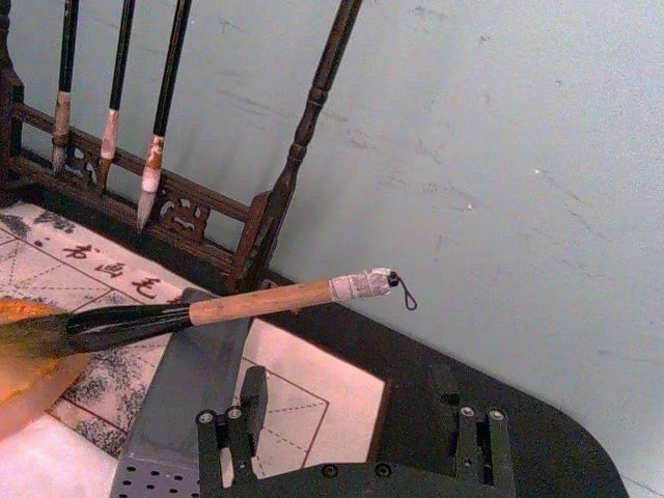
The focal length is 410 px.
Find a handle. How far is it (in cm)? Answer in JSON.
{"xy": [371, 282], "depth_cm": 21.5}
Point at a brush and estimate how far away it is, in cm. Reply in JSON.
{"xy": [153, 163], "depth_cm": 30.3}
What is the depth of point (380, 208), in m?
0.406
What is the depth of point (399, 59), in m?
0.355
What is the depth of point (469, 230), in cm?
39.0
